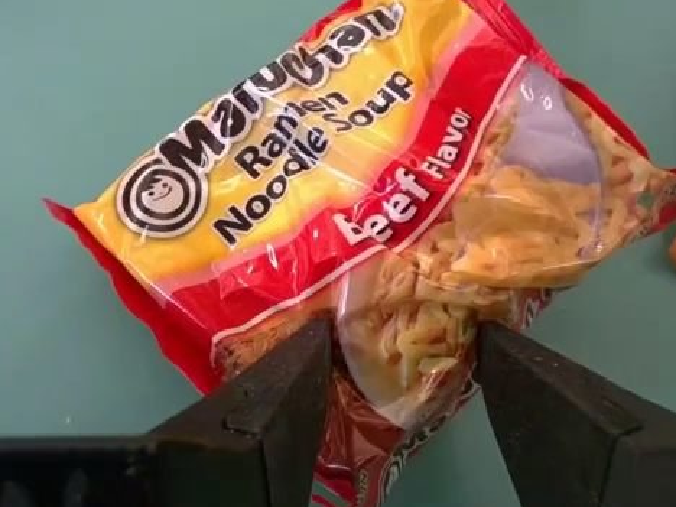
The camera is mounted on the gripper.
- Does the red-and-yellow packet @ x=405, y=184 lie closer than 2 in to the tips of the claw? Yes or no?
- Yes.
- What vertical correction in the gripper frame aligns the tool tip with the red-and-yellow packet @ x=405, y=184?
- Up by 1.4 in.
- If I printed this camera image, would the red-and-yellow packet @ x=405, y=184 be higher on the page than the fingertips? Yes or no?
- Yes.
